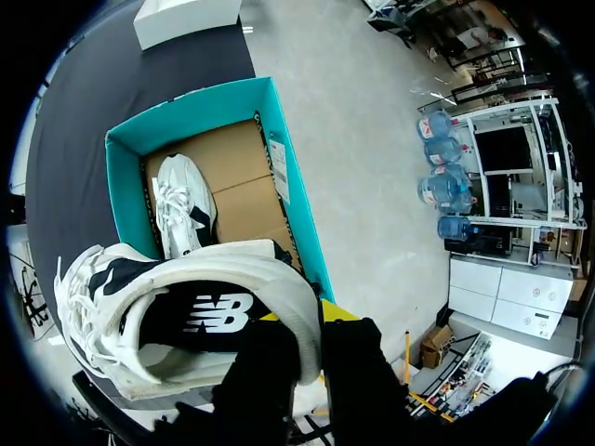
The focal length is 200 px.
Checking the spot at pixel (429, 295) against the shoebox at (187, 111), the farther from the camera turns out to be the spot at pixel (429, 295).
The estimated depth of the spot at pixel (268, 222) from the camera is 16 in.
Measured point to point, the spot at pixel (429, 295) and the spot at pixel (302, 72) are 103 in apart.
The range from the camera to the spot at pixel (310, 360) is 3 in.
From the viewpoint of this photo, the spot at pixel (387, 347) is 68 in away.
